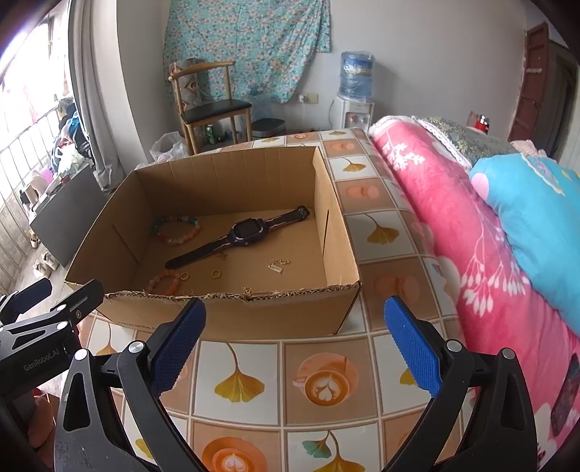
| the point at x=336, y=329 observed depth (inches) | 8.3 |
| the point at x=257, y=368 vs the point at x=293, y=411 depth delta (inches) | 1.2 |
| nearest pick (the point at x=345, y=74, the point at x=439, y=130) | point at x=439, y=130 |
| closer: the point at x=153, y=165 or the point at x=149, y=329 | point at x=149, y=329 |
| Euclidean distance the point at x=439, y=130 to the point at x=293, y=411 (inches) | 27.7 |
